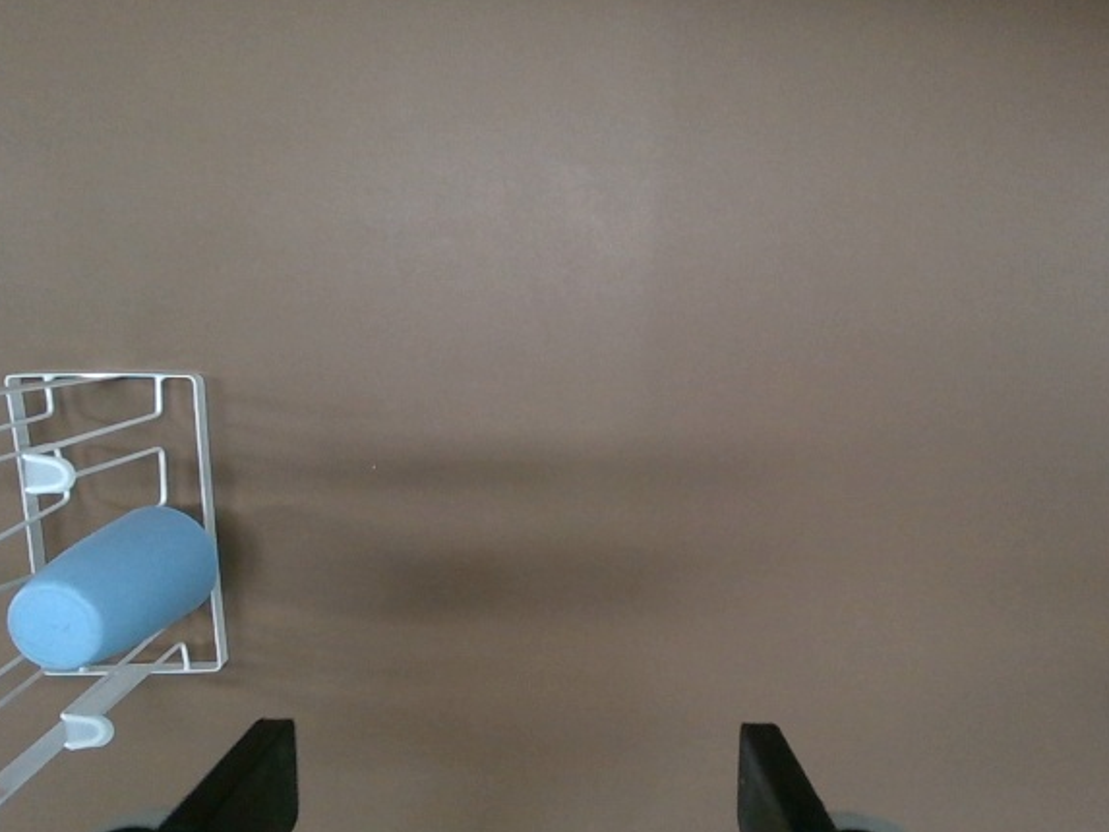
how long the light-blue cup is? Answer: 0.126m
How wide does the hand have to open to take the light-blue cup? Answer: 0.070m
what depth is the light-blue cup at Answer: 0.449m
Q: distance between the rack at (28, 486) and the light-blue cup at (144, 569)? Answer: 0.082m
